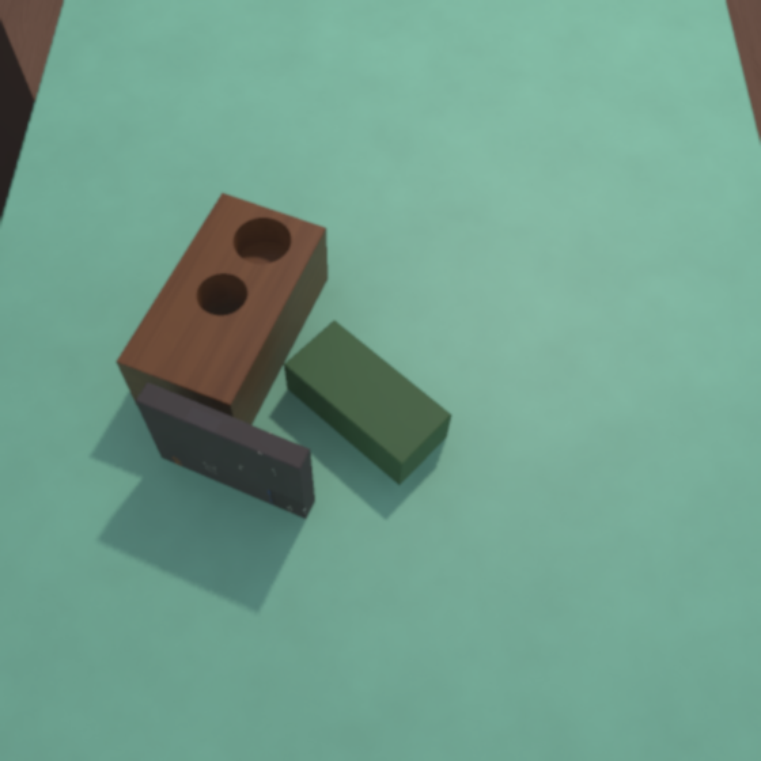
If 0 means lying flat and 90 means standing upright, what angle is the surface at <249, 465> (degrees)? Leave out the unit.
90
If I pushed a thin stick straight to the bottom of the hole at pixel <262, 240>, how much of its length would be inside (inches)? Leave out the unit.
1.0
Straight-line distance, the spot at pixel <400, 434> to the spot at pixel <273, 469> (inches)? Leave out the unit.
3.4
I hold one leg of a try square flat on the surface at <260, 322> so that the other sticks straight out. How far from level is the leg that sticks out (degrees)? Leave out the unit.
90
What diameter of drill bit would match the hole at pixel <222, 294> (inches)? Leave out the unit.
1.3
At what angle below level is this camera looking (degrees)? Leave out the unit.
61
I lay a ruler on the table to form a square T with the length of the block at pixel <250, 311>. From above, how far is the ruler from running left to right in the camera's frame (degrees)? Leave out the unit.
19
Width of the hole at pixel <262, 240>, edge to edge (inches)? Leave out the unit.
1.5
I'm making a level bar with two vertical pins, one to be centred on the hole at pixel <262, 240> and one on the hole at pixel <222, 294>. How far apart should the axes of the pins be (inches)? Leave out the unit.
1.9
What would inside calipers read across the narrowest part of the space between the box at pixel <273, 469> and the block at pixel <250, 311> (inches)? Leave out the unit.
0.5
